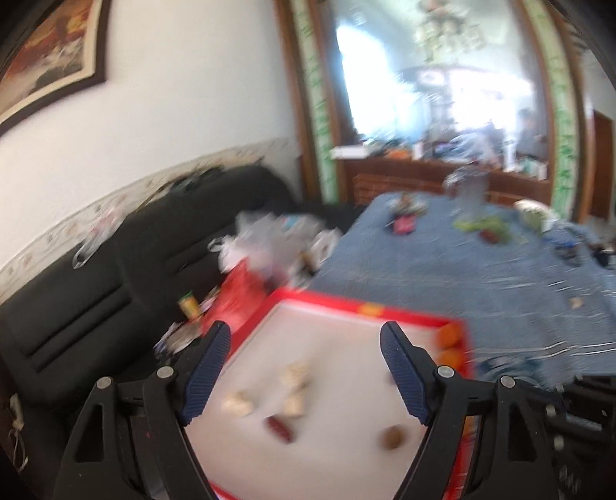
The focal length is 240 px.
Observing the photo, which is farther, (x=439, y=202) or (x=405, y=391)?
(x=439, y=202)

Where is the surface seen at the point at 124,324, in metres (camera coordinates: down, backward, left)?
(0.240, -0.672, 0.675)

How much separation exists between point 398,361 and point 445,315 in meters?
0.262

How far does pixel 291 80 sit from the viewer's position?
3.906 feet

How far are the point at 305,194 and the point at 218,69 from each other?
1064mm

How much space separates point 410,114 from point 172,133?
1.302 m

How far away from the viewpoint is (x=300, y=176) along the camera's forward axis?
5.659 ft

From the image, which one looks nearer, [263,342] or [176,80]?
[263,342]

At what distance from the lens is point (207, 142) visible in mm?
1139

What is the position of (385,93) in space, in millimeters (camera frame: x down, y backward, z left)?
(-989, -1098, -471)

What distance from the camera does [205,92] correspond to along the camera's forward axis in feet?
3.359

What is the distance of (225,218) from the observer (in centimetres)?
106.6

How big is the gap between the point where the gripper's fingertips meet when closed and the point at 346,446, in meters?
0.138

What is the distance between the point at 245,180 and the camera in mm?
1169

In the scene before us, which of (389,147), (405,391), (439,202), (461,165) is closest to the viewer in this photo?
(405,391)

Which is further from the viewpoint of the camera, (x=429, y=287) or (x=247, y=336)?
(x=429, y=287)

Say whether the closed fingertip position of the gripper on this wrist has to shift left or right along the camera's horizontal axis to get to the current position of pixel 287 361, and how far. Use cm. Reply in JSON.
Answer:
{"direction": "left", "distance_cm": 2.1}

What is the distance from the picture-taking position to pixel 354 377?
22.9 cm

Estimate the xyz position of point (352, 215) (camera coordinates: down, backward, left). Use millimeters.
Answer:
(-235, -1226, -247)

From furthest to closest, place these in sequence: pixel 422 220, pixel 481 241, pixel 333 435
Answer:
1. pixel 422 220
2. pixel 481 241
3. pixel 333 435

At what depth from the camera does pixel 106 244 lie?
66.7cm

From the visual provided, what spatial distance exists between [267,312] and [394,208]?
14.76 inches

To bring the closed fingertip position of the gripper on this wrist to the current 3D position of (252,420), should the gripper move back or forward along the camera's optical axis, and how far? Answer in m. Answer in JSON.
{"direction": "forward", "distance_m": 0.060}

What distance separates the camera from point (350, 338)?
0.279 metres

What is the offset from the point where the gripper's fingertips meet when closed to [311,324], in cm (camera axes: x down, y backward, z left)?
(5.0, -17.6, -0.8)

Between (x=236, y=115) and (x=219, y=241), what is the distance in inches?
33.38

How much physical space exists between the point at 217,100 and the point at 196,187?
59.2 cm
